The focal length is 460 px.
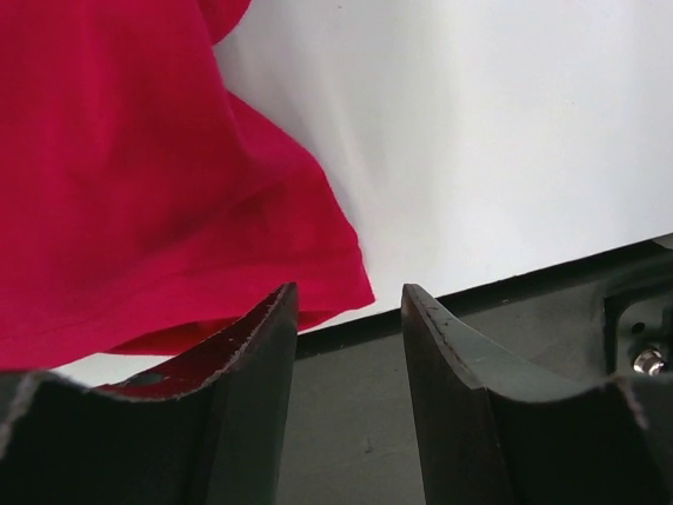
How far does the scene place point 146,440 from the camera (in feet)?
0.169

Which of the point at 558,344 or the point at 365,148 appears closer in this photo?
the point at 365,148

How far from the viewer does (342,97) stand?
0.154 meters

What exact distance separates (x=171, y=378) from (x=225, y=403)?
0.012m

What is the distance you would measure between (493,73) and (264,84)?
0.078 meters

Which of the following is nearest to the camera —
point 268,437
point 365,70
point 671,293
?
point 268,437

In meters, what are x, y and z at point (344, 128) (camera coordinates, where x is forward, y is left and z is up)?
(0.158, -0.003, 0.043)

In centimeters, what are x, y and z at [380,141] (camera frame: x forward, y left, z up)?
(16.1, -1.6, 3.9)

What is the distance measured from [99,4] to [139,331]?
0.329 feet

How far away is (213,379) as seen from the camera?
0.248ft

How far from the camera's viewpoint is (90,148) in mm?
129

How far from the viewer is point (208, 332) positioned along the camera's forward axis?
0.558 feet

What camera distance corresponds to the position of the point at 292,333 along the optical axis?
139 millimetres

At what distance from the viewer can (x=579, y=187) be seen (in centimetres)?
17.6

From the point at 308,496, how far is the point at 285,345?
0.460 feet

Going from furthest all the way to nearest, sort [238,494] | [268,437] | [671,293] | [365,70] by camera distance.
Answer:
1. [671,293]
2. [365,70]
3. [268,437]
4. [238,494]

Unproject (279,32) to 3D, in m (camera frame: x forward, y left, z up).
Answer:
(0.144, 0.018, 0.069)

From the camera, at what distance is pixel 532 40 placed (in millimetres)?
151

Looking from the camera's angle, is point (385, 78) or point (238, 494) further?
point (385, 78)

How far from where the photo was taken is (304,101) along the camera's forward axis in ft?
0.503

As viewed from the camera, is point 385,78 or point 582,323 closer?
point 385,78

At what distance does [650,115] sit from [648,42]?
2.6 cm

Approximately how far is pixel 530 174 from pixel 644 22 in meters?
0.063
